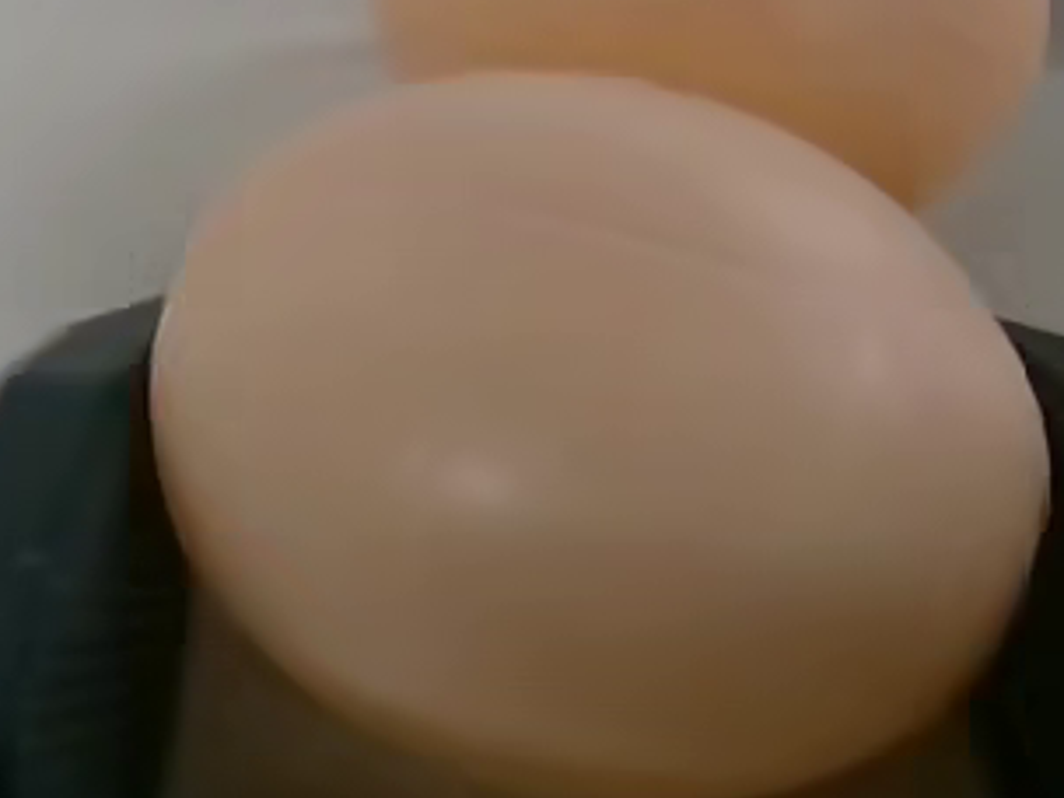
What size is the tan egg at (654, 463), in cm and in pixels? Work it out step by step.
Real size ~ 4.9 cm
Opposite edges: (180, 274), (1009, 605)
Size in the image = sqrt((1009 - 180)**2 + (605 - 274)**2) = 893 px
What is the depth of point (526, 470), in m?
0.07
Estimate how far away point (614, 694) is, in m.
0.07
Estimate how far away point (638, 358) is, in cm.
6.9
